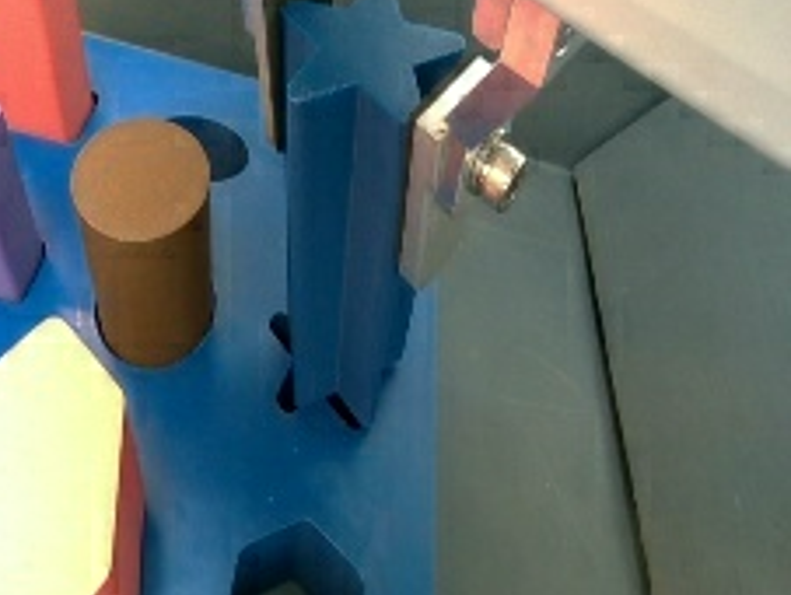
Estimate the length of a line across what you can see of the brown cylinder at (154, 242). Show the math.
Real span ≈ 3.6 cm
Edge pixels: (87, 244), (209, 241)
Apparent span = sqrt((209 - 87)^2 + (244 - 241)^2) = 122 px
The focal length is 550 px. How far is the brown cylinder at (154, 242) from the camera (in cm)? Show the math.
Depth = focal length * real span / apparent span = 550 * 3.6 / 122 = 16.2 cm
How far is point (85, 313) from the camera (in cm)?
19.7
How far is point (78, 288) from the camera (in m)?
0.201
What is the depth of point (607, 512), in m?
0.248
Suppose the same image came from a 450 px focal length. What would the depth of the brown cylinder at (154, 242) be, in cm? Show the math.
Depth = focal length * real span / apparent span = 450 * 3.6 / 122 = 13.3 cm
